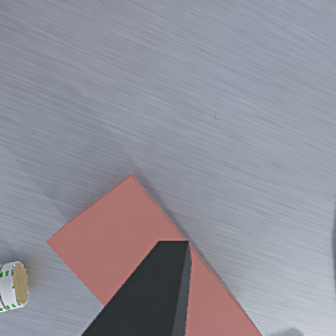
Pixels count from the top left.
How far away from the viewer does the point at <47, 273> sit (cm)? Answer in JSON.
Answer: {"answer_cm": 19.8}
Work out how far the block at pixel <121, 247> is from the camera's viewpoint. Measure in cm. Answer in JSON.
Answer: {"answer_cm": 15.4}
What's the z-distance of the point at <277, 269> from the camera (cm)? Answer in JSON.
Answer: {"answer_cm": 20.8}
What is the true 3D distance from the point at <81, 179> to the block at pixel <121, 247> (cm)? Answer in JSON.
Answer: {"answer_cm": 5.7}
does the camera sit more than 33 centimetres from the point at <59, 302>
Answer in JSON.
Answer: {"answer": false}
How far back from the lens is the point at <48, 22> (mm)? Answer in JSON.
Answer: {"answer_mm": 195}
